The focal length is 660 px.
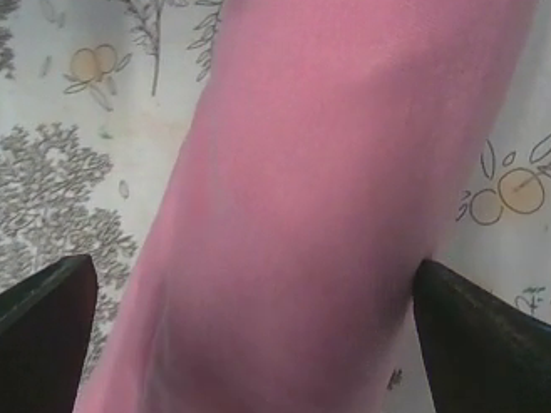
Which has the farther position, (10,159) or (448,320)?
(10,159)

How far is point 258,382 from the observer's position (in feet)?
0.477

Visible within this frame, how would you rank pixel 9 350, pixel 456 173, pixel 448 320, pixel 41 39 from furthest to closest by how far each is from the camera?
pixel 41 39, pixel 456 173, pixel 448 320, pixel 9 350

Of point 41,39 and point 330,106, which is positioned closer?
point 330,106

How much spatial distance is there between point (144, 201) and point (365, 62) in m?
0.101

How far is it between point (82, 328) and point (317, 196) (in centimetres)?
5.8

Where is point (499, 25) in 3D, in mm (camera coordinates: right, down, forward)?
(46, -37, 135)

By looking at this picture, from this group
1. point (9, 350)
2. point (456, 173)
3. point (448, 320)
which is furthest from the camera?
point (456, 173)

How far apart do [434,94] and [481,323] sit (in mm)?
50

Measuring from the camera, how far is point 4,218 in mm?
222

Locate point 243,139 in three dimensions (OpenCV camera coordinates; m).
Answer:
(-0.007, -0.014, 0.139)

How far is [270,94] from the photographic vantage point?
13.5cm

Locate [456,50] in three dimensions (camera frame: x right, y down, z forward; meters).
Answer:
(0.036, -0.031, 0.132)

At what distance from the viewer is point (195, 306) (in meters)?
0.148

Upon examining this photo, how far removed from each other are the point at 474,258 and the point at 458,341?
2.78 inches

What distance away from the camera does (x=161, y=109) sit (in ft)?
0.659

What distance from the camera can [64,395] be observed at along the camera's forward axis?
0.424 feet

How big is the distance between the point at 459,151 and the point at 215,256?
0.189 feet

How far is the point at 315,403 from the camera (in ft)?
0.482

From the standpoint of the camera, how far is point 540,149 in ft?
0.576

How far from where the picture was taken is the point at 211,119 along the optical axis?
145mm

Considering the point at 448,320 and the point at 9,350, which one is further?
the point at 448,320

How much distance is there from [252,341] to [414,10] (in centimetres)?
7.7
